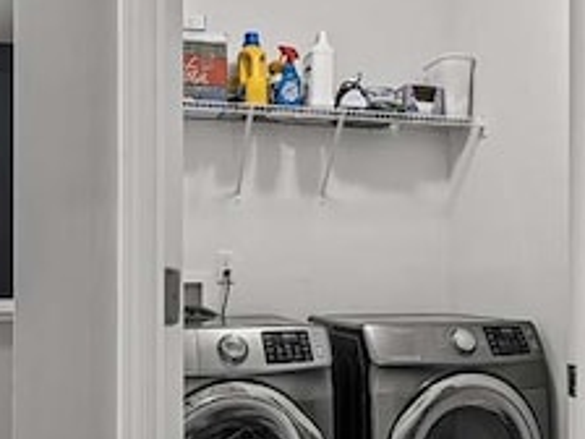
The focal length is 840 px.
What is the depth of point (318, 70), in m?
3.133
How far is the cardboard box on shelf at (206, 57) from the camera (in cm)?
290.2
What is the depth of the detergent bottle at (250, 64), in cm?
300.6
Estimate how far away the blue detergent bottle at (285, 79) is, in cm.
307.6
